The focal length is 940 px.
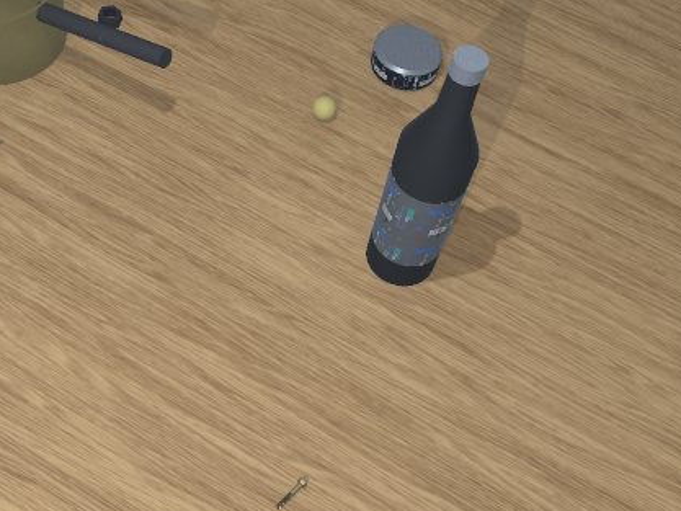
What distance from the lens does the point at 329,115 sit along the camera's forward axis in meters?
1.097

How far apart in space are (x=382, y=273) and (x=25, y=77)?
47.7 cm

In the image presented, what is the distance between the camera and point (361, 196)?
106.1 centimetres

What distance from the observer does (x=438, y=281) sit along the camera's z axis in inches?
39.91

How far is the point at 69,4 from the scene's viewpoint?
45.71 inches

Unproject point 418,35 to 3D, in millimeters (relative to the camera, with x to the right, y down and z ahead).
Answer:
(96, -271, 1164)

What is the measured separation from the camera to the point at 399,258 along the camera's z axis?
37.89 inches

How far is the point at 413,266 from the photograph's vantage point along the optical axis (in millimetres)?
972

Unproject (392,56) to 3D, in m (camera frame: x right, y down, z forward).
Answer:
(0.063, -0.240, 1.138)

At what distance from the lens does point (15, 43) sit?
1.034m

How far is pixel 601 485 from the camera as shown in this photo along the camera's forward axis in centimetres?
91.2

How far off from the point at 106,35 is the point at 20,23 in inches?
4.15

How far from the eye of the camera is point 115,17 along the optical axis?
114.1cm

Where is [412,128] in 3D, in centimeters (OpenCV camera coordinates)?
(6.5, -11.5, 85.2)
